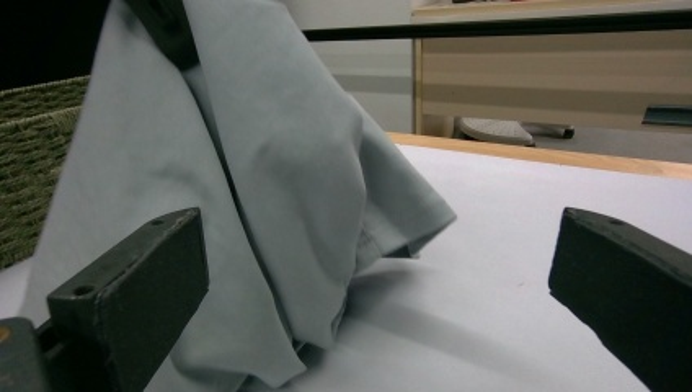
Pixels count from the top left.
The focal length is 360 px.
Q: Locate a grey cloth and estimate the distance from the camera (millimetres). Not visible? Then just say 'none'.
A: <245, 188>, 167 mm
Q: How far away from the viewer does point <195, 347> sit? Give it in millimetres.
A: ~171 mm.
